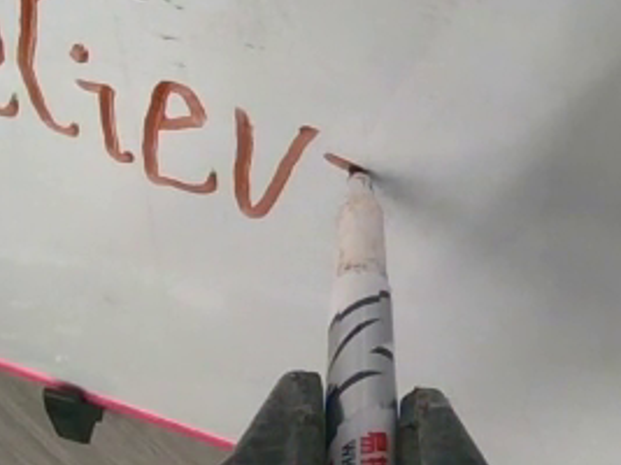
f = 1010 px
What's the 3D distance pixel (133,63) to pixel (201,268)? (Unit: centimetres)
7.4

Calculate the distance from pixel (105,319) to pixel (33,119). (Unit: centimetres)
9.8

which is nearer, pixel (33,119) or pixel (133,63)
pixel (133,63)

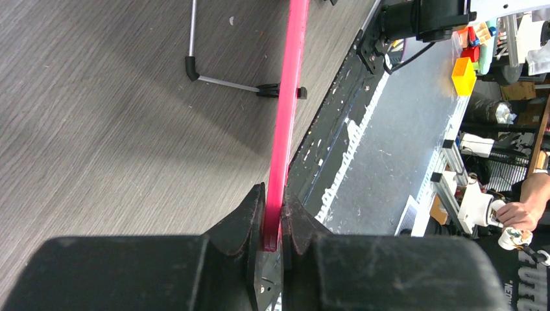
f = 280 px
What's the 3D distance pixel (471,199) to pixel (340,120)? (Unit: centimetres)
76.5

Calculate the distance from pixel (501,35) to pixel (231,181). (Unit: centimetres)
142.7

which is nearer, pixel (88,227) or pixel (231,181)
pixel (88,227)

